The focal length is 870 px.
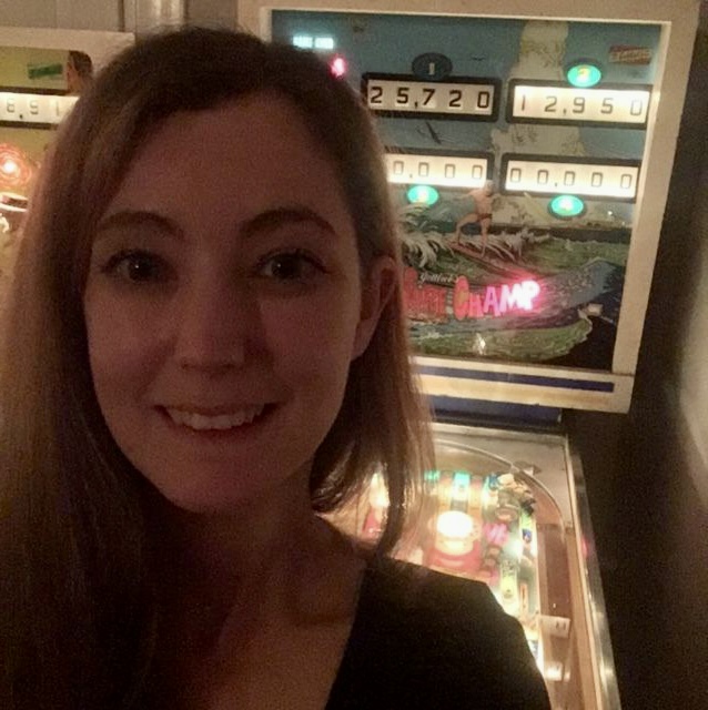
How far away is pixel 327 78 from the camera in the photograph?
68 cm

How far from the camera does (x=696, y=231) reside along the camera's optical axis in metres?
1.40

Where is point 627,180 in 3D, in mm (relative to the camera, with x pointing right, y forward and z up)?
(356, 1139, 228)

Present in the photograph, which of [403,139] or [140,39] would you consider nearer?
[140,39]

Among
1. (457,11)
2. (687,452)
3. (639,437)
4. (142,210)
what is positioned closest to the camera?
(142,210)

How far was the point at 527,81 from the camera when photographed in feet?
3.68

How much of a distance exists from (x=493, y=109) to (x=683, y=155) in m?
0.46

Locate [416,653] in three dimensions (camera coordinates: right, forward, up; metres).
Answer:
(0.05, 0.67, -0.23)

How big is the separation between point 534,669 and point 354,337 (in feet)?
0.99

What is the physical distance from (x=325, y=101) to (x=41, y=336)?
28 cm

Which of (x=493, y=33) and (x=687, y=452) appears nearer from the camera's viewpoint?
(x=493, y=33)

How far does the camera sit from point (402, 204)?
121 cm

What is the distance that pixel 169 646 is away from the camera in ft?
2.28

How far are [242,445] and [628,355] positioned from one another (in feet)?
2.61

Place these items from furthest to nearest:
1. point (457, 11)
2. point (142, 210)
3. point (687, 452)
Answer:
point (687, 452)
point (457, 11)
point (142, 210)

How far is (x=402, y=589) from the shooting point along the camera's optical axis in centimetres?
71

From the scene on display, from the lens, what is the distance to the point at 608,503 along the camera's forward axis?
1689 millimetres

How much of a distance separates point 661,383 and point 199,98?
1.17 metres

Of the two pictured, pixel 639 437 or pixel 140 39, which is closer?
pixel 140 39

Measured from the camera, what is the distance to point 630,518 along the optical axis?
166 cm

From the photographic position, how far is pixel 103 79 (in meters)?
0.63

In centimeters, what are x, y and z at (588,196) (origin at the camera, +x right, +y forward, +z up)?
(31, 116, 21)

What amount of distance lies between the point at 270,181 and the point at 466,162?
65cm
